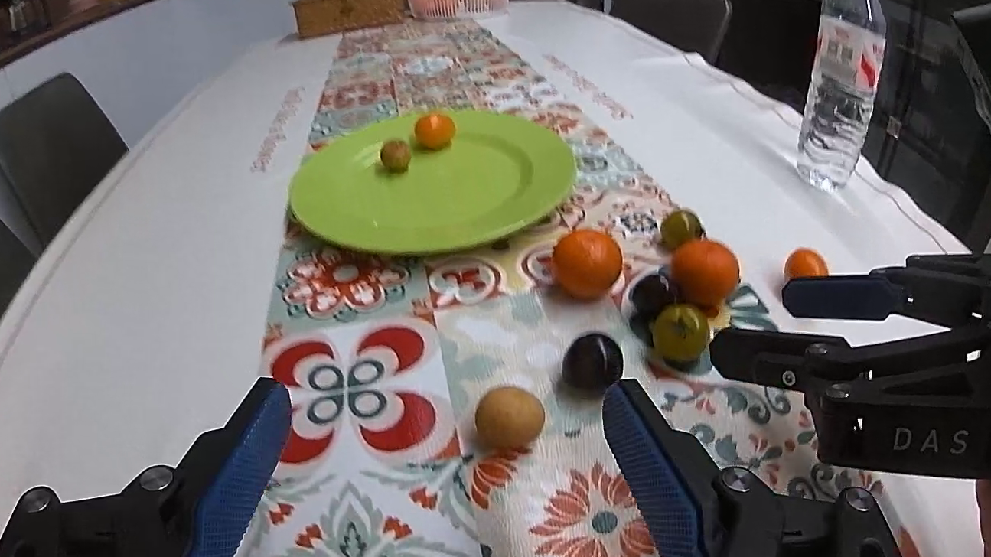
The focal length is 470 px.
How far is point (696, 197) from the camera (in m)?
0.326
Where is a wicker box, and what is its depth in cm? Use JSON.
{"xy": [365, 6], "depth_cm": 95.1}
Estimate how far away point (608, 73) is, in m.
0.575
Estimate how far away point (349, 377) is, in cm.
22.8
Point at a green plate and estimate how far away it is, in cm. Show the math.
Position in the image: (505, 168)
Opposite edges: (289, 193), (574, 172)
Size in pixels = sqrt((574 - 289)**2 + (193 - 172)**2) = 286 px
Real size ~ 21.2 cm
Depth = focal length * real size / size in pixels = 470 * 21.2 / 286 = 34.8 cm
